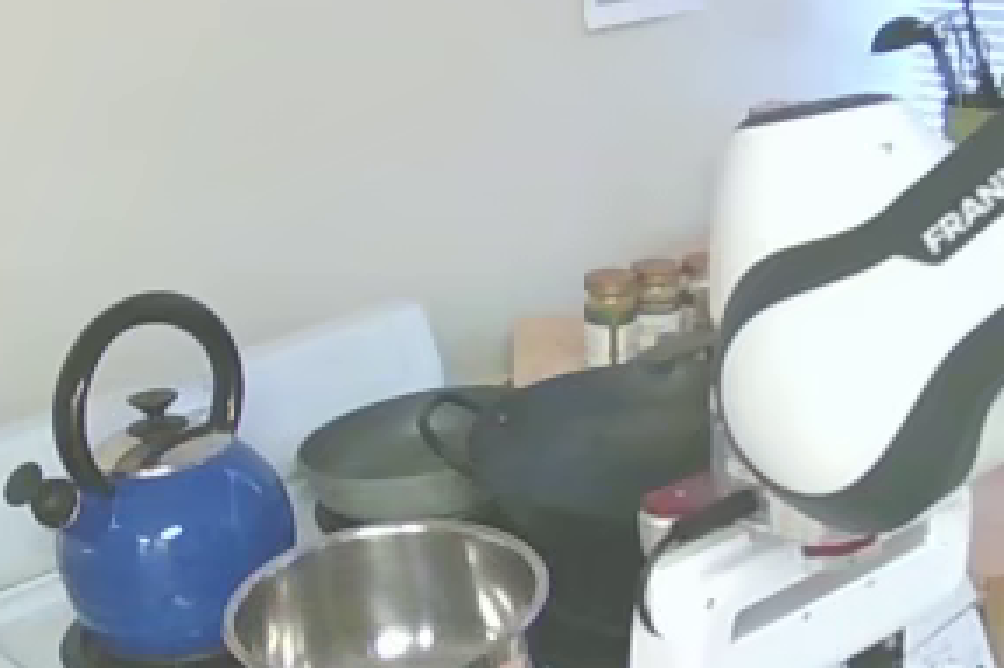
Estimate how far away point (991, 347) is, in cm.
40.2
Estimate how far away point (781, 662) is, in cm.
60.2
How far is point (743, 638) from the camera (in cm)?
58.3
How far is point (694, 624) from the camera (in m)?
0.562
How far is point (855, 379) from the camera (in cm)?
42.7
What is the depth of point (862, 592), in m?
0.627
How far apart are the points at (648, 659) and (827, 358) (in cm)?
19.3
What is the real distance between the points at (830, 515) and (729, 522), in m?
0.118
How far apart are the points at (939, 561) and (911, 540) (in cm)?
2.5
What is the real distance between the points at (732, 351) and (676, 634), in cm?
15.0
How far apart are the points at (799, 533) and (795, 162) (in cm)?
15.5
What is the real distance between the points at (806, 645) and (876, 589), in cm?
5.0
